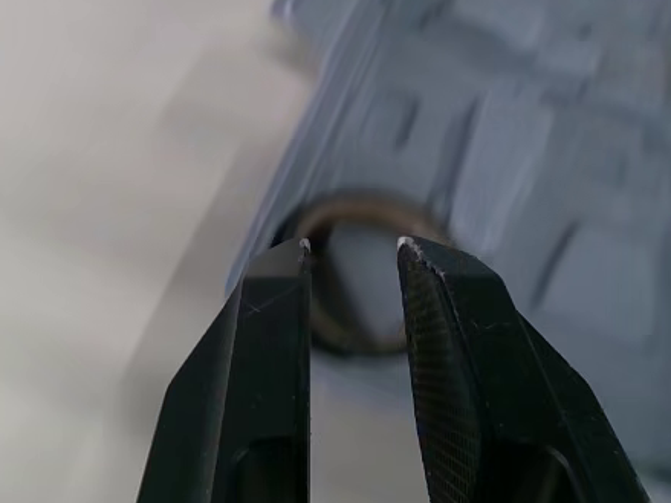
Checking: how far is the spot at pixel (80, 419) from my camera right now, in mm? 134 millimetres.
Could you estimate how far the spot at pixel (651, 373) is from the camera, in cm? 15.0 centimetres.
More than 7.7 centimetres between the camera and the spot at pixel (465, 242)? Yes.
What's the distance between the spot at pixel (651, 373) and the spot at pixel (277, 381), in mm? 120 millimetres.
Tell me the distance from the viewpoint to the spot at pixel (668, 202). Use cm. 17.5 centimetres.
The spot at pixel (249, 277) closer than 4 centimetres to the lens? No.
